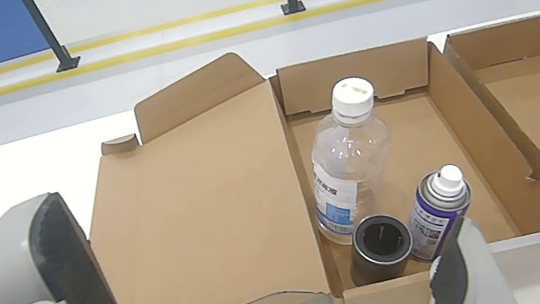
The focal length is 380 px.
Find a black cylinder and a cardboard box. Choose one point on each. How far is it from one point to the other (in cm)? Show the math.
Black cylinder: pixel (381, 247), depth ≈ 34.4 cm
Cardboard box: pixel (388, 298), depth ≈ 32.7 cm
Offset across the image ≈ 4.2 cm
Depth offset = 34.4 - 32.7 = 1.7 cm
Straight-line distance = √(offset across the image² + depth offset²) = √(4.2² + 1.7²) = 4.5 cm
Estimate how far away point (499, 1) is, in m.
2.016
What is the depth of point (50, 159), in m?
0.575
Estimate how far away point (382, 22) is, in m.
2.080
